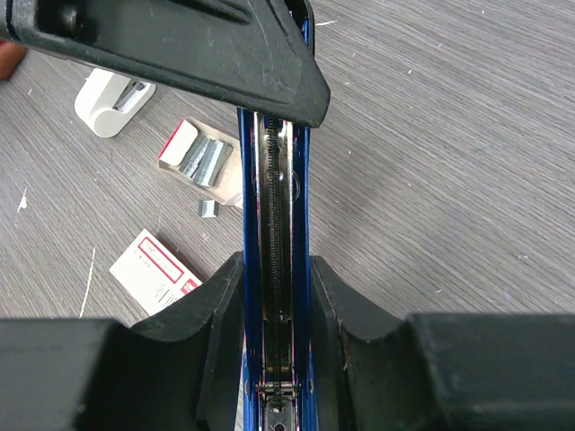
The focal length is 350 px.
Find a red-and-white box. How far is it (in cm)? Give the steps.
Pixel: (154, 270)
Opposite edges: (132, 297), (174, 255)
Span in the image = √((174 − 132)² + (297 − 255)²) = 59 px
Actual span ≈ 3.9 cm
Depth = focal length × actual span ÷ span in the image = 350 × 3.9 ÷ 59 = 23.1 cm
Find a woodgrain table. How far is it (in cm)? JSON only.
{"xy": [449, 135], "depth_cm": 22.0}
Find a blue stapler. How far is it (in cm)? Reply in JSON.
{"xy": [277, 180], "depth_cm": 11.9}
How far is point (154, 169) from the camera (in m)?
0.276
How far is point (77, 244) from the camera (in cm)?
27.6
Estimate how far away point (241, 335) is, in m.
0.108
